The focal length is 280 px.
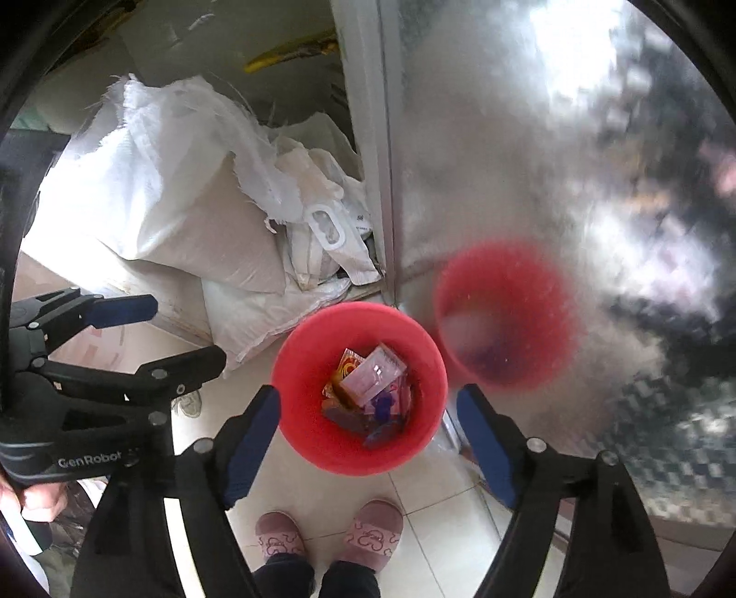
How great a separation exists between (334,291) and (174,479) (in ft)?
1.378

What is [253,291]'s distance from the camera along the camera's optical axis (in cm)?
44.8

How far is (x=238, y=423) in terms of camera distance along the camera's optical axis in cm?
8.0

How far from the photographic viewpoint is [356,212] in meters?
0.349

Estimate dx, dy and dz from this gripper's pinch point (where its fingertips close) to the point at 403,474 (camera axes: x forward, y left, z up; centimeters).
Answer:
(34.2, -6.6, -27.5)

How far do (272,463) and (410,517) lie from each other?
0.307 meters

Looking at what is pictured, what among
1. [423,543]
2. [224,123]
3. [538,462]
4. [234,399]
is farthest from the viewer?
[234,399]

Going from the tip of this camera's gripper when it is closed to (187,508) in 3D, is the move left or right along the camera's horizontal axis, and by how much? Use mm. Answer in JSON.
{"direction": "left", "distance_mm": 43}

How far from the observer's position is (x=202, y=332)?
428 mm

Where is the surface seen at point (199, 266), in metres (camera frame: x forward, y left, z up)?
(0.323, 0.232, 0.066)

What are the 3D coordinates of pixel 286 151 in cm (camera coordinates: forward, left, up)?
(26.7, 9.4, 18.6)

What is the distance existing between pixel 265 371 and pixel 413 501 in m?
0.413

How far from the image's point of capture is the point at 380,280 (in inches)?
17.57

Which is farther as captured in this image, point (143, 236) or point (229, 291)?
point (229, 291)

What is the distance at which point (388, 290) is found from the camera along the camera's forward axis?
46.7 cm

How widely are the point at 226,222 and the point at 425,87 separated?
29.1 cm

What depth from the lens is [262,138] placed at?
0.792 feet

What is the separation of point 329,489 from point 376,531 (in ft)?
0.435

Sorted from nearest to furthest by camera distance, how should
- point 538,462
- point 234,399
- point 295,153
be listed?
1. point 538,462
2. point 295,153
3. point 234,399

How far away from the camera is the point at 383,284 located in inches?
17.85

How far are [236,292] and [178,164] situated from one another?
0.954ft

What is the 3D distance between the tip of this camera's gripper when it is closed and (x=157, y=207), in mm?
262

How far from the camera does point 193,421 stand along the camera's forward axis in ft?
1.765

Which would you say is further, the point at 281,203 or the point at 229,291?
the point at 229,291

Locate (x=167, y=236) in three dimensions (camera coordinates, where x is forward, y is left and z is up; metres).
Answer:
(0.240, 0.224, 0.087)

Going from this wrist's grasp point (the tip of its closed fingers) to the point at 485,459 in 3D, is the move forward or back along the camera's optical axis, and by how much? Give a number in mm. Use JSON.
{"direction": "back", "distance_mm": 50}

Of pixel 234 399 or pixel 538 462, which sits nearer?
pixel 538 462
